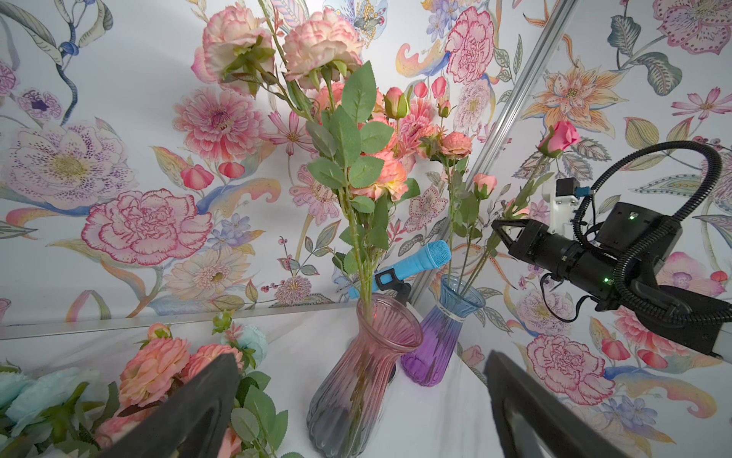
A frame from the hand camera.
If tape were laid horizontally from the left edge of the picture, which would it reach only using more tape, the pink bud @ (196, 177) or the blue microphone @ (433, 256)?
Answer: The blue microphone
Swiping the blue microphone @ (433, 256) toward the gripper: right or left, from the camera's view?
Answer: Left
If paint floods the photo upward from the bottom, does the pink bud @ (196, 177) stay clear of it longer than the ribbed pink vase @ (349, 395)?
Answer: Yes
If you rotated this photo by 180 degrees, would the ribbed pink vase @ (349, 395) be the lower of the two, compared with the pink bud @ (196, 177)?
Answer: No
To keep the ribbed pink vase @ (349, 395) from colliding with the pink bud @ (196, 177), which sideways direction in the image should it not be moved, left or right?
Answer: Left
